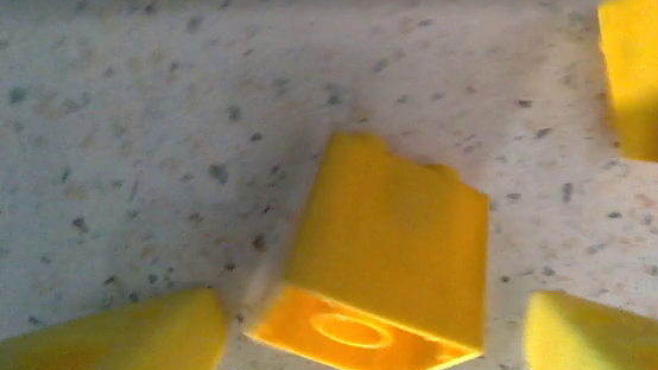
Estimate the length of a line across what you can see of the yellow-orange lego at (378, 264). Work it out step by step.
True span ≈ 3.4 cm
Opposite edges: (299, 231), (485, 310)
Span in pixels = √((485 - 299)² + (310 - 231)²) = 202 px
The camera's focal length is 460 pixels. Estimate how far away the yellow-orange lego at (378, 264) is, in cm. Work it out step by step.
Distance from the camera = focal length · true span / span in pixels = 460 · 3.4 / 202 = 7.7 cm
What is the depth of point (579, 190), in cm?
10.0
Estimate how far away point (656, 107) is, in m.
0.086
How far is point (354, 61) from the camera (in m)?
0.091
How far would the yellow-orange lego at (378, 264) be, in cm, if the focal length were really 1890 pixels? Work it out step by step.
Distance from the camera = focal length · true span / span in pixels = 1890 · 3.4 / 202 = 31.8 cm
